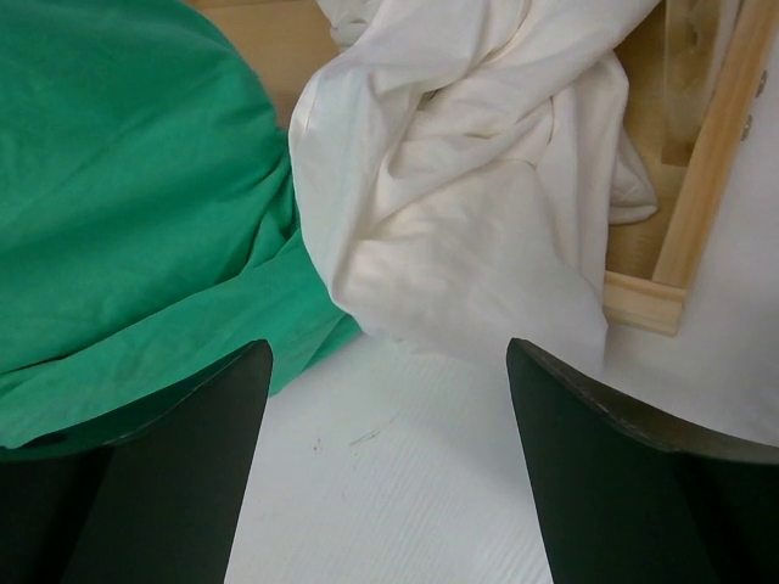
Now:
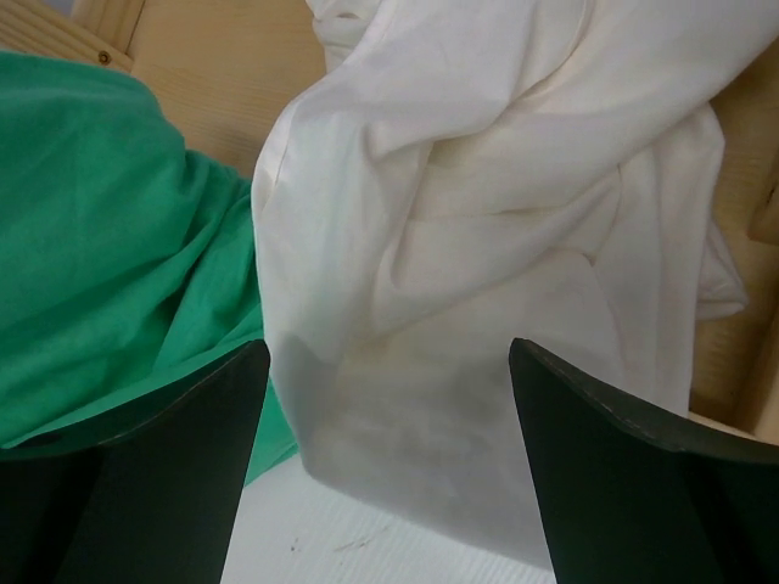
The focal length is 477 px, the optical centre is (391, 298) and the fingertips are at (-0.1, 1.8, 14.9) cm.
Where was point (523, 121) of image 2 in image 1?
[484, 73]
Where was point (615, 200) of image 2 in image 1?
[549, 123]
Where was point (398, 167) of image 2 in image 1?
[395, 104]
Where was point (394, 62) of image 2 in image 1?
[391, 40]
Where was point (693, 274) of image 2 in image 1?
[607, 177]
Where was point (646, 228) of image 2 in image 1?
[571, 141]
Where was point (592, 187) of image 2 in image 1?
[532, 113]
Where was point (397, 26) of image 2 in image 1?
[393, 17]
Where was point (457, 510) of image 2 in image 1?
[436, 333]
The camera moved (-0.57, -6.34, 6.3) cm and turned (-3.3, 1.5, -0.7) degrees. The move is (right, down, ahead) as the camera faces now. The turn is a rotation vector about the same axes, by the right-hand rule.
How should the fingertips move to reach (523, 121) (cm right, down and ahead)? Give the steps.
Same point in image 1: (484, 73)
Lens distortion: small
With the camera's turn undone = (484, 73) rotated by (3.3, -1.5, 0.7) degrees = (477, 41)
Shift in y = 41 - 121 = -80 px
Pixels from centre = 41 - 298 = -257 px
Depth = (focal length · move down - pixels from centre · move ahead) / shift = (477 · (-6.34) - (-257) · 6.3) / (-80) = (-3024.18 - (-1619.1)) / (-80) = -1405.08 / (-80) = 17.6 cm
Right of the camera = (x - centre x) · depth / focal length = (523 - 391) · 17.6 / 477 = 4.9 cm
Down from the camera = (y - centre y) · depth / focal length = (121 - 298) · 17.6 / 477 = -6.5 cm
Offset = (right, down, depth) - fingertips = (4.9, -6.5, 17.6) - (-0.1, 1.8, 14.9) = (5.0, -8.3, 2.7) cm
Would the fingertips close on that exact spot? no
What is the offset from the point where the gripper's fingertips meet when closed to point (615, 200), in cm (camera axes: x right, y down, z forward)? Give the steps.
Same point in image 1: (549, 123)
Lens distortion: small
With the camera's turn undone = (549, 123) rotated by (3.3, -1.5, 0.7) degrees = (541, 95)
Shift in y = 95 - 200 = -105 px
Pixels from centre = 95 - 298 = -203 px
Depth = (focal length · move down - pixels from centre · move ahead) / shift = (477 · (-6.34) - (-203) · 6.3) / (-105) = (-3024.18 - (-1278.9)) / (-105) = -1745.28 / (-105) = 16.6 cm
Right of the camera = (x - centre x) · depth / focal length = (615 - 391) · 16.6 / 477 = 7.8 cm
Down from the camera = (y - centre y) · depth / focal length = (200 - 298) · 16.6 / 477 = -3.4 cm
Offset = (right, down, depth) - fingertips = (7.8, -3.4, 16.6) - (-0.1, 1.8, 14.9) = (7.9, -5.2, 1.7) cm
Would the fingertips close on that exact spot? no
